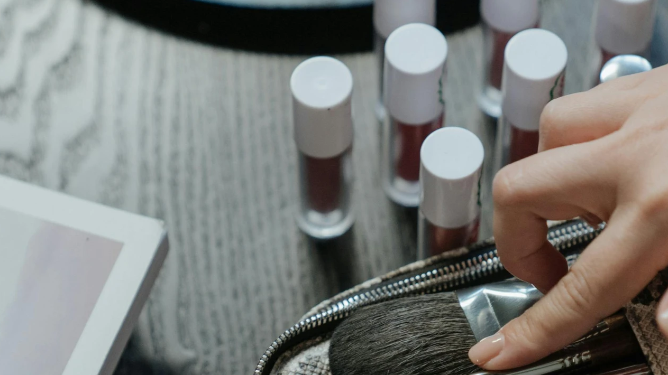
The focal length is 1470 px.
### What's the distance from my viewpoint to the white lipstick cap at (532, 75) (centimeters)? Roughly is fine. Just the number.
53

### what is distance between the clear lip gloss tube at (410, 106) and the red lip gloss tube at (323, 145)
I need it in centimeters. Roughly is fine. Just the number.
4

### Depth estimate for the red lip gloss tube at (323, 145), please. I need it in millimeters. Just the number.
549

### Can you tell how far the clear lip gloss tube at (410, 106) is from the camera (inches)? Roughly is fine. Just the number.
22

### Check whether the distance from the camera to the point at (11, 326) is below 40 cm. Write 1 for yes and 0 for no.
0

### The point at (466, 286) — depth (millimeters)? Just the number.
512

